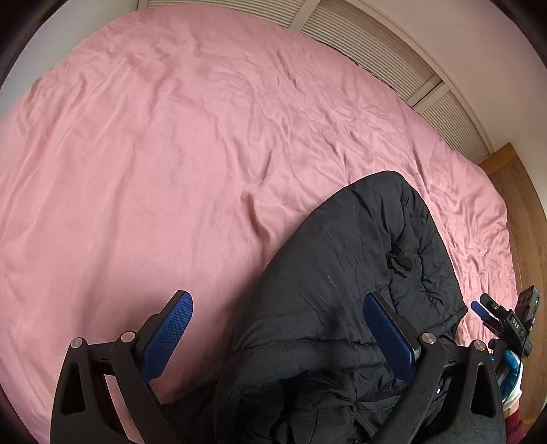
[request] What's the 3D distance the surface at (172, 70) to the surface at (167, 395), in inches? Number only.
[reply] 15.9
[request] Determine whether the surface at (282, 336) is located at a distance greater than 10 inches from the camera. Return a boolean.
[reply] False
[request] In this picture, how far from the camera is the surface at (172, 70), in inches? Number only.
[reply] 8.8
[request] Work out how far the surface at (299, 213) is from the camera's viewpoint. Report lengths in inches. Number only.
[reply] 8.8
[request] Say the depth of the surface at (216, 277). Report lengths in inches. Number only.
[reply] 6.7
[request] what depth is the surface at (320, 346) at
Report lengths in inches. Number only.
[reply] 4.7
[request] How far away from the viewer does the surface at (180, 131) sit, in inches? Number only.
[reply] 7.7
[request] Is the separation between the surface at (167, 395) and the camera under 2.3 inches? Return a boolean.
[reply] False
